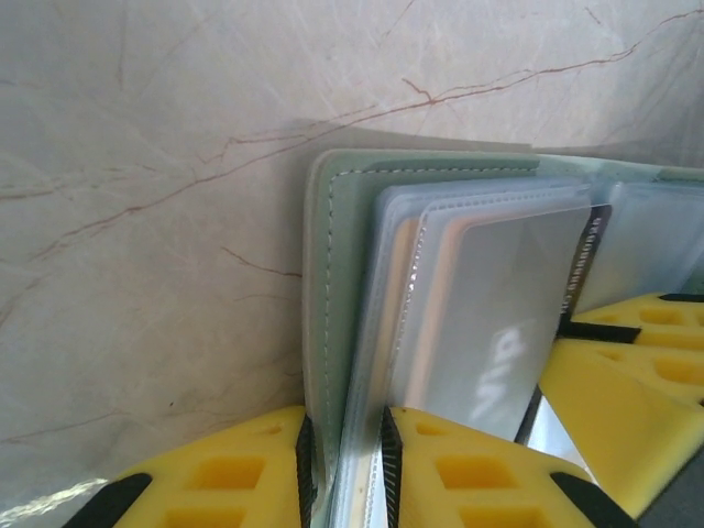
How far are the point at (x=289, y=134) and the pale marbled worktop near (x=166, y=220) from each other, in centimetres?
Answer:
2.3 cm
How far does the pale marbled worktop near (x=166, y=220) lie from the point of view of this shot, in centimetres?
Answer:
6.4 cm
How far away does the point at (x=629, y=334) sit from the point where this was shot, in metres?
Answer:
0.115 m
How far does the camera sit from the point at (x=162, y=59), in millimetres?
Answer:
55 mm
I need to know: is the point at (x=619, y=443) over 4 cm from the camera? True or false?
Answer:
True
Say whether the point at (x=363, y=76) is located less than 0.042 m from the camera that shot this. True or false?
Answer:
False
